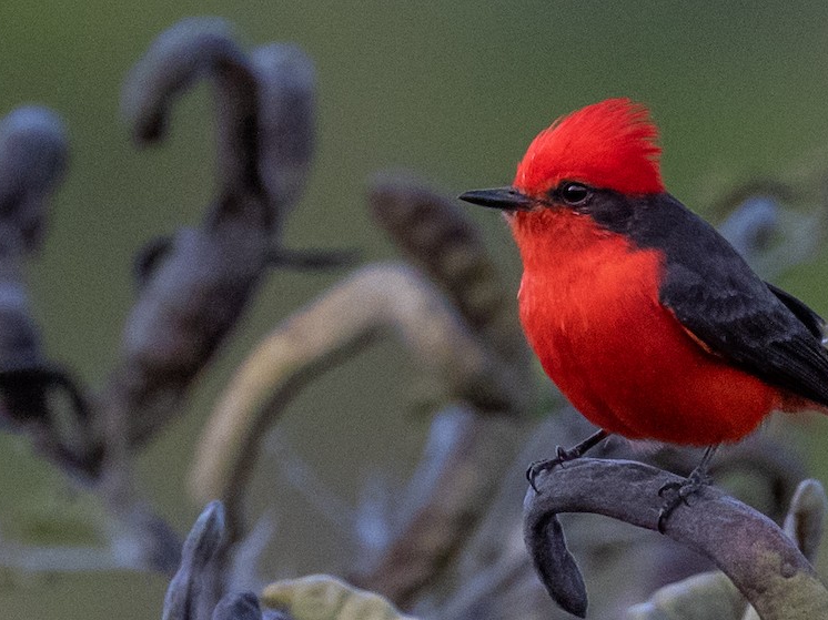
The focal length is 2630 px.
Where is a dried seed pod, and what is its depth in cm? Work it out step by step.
Position in the image: (229, 226)
Endpoints: (144, 441), (264, 47)
Size in pixels = √((264 − 144)² + (441 − 47)²) = 412 px
True size ≈ 12.8 cm
Distance from the camera = focal length × true size ÷ size in pixels = 2630 × 12.8 ÷ 412 = 81.7 cm
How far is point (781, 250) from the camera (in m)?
0.923
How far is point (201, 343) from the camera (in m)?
0.809
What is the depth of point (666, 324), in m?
0.722
